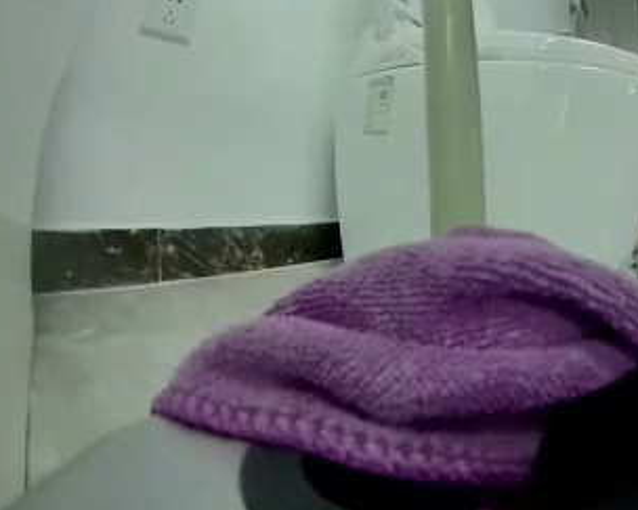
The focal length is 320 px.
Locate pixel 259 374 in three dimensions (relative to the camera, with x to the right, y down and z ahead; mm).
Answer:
(-16, 30, 83)

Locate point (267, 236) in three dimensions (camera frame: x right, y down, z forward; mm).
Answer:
(-107, -38, 694)

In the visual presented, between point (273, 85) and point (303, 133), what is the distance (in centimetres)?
11.9

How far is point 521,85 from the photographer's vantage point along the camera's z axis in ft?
1.03

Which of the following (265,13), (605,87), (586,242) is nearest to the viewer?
(605,87)

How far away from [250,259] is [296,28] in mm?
487

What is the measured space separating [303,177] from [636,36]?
4846mm

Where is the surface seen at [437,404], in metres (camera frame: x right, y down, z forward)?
(0.024, 0.035, 0.067)

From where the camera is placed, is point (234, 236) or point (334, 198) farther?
point (334, 198)

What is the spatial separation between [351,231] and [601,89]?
522 mm

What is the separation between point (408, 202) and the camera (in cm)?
49.3

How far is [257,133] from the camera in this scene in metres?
0.62

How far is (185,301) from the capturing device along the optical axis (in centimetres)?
54.3

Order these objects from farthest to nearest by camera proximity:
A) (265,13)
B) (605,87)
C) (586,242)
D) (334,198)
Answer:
(334,198), (265,13), (586,242), (605,87)

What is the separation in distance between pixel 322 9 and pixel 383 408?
0.78 metres

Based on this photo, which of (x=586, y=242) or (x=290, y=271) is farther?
(x=290, y=271)

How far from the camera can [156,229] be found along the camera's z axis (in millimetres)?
573

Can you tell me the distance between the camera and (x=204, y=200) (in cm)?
61.1

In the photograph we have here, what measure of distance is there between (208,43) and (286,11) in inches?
7.01

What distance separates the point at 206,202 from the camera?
24.14 inches

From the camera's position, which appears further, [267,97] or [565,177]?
[267,97]

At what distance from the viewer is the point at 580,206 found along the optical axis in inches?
12.76

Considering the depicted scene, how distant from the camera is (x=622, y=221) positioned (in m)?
0.30
